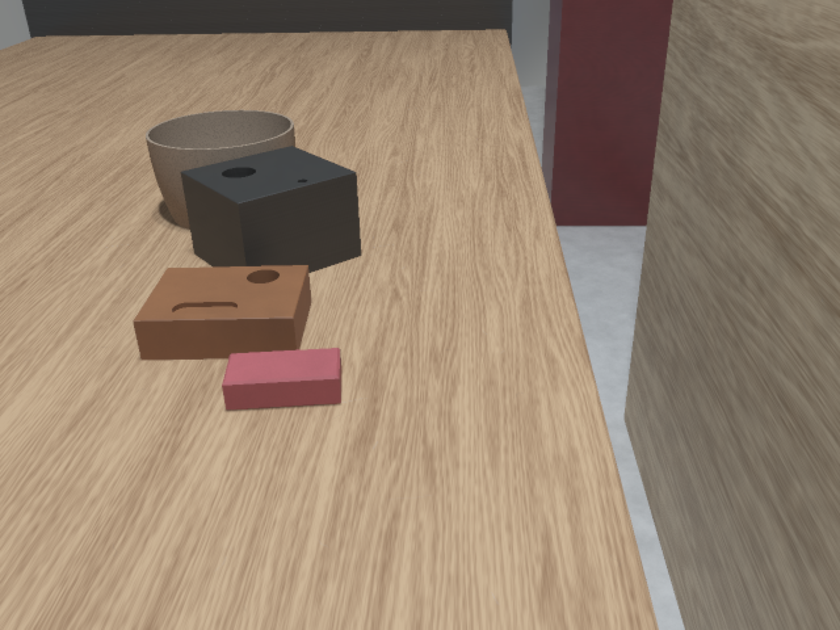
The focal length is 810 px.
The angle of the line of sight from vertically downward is 62°.
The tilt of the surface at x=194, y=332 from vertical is 0°.
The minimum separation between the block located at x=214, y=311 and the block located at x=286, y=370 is 2 centimeters.
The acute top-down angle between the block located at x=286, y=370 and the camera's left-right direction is 4°.
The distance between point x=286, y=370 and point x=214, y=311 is 8 centimeters.
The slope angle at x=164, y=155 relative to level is 89°.
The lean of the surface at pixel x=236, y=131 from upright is 3°.
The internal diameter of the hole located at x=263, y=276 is 2 centimeters.
